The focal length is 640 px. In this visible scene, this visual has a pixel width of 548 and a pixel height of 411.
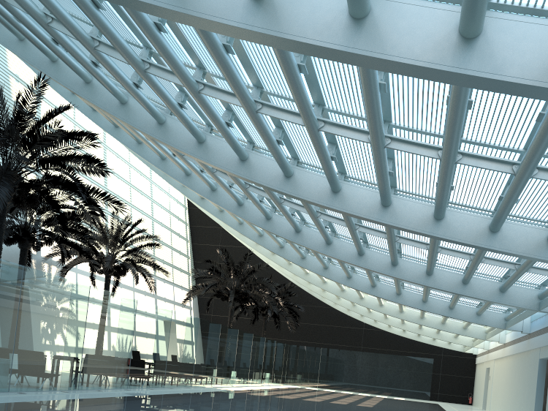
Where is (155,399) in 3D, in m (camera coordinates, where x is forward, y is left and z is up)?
(15.48, 3.01, -4.84)

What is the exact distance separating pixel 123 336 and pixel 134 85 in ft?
27.2

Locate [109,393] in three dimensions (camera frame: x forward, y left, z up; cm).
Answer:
(1574, 424, -476)

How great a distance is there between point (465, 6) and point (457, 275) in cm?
1268

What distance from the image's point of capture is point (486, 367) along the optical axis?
111 feet

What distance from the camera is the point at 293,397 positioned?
24749 mm

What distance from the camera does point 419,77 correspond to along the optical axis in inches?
236

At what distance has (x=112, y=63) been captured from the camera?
11.1 metres

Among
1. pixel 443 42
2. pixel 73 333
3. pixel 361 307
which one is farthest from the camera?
pixel 361 307

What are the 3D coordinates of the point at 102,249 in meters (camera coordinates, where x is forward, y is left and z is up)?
(31.38, 8.43, -2.14)

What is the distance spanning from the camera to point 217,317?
43.9m

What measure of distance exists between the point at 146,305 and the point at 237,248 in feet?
84.6

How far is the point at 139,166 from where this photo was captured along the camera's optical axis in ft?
127

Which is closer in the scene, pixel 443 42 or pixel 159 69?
pixel 443 42

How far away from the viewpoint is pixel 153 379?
19.7 m

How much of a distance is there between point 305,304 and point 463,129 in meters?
35.0

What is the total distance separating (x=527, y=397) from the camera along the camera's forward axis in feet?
69.0

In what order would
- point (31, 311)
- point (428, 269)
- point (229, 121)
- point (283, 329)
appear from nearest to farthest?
point (229, 121) → point (31, 311) → point (428, 269) → point (283, 329)

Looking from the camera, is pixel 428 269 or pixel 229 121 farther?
pixel 428 269

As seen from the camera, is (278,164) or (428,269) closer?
(278,164)

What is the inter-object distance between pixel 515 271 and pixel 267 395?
12848 mm

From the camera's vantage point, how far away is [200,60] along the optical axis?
9.66 meters

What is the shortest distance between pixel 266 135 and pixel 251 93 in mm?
936
